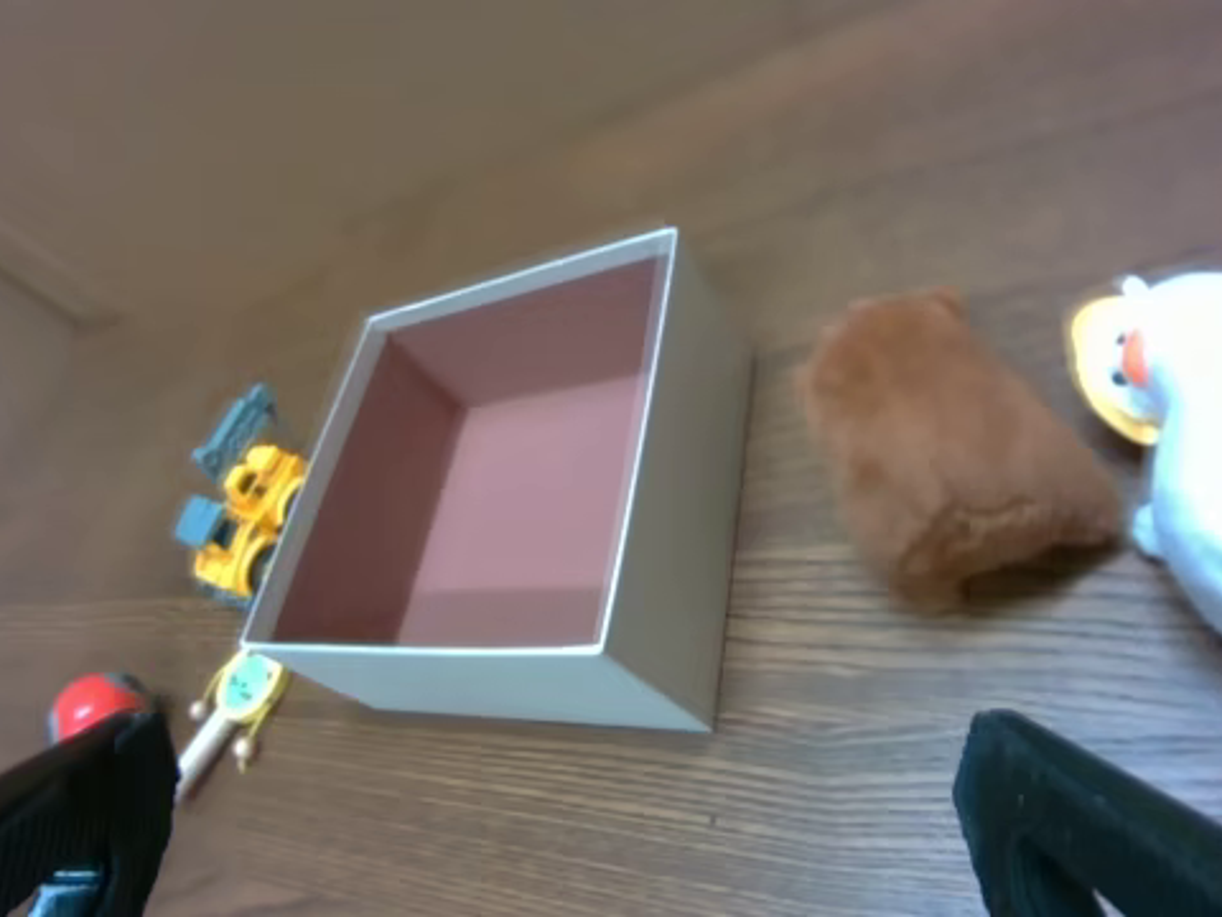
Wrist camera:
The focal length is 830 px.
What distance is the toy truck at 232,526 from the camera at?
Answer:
0.502 m
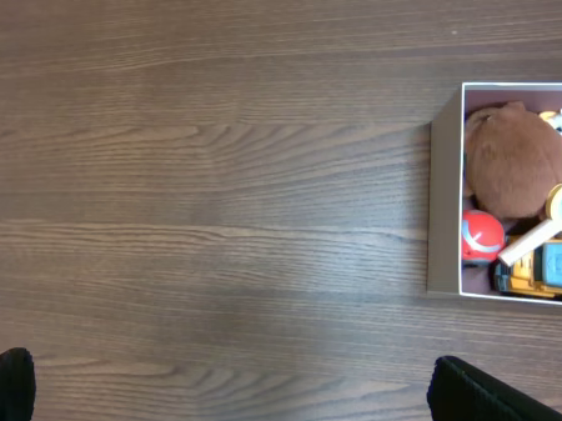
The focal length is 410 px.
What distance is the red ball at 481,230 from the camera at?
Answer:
0.374 m
